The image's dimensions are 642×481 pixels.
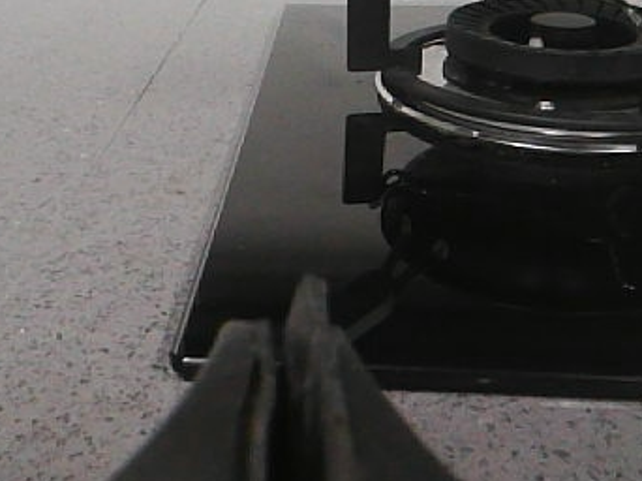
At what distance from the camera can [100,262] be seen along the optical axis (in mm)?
311

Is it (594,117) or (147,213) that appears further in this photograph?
(594,117)

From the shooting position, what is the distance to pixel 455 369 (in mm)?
253

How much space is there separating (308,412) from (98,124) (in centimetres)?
34.8

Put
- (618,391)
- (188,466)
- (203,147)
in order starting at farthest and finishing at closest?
(203,147) → (618,391) → (188,466)

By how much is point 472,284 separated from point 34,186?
181 mm

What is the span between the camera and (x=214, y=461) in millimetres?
84

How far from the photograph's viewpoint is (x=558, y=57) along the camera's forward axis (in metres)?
0.40

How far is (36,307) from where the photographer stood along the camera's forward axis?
0.29m

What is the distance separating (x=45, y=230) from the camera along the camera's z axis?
33.2 cm

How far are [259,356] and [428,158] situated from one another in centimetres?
27.9

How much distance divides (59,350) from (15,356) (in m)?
0.01

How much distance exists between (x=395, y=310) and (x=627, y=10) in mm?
183

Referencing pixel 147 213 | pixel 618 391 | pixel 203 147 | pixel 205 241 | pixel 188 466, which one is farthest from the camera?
pixel 203 147

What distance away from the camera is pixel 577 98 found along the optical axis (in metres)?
0.40

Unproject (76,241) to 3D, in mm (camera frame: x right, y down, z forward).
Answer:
(-87, 0, 325)

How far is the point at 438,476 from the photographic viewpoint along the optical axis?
8.4 cm

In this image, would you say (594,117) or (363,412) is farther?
(594,117)

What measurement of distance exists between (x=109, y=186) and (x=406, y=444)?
0.29 metres

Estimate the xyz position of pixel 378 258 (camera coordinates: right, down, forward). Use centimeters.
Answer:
(1.9, 0.6, 30.7)

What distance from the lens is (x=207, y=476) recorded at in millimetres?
81

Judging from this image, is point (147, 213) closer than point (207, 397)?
No

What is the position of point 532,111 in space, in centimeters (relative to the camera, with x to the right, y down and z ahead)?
(8.9, -5.4, 38.9)
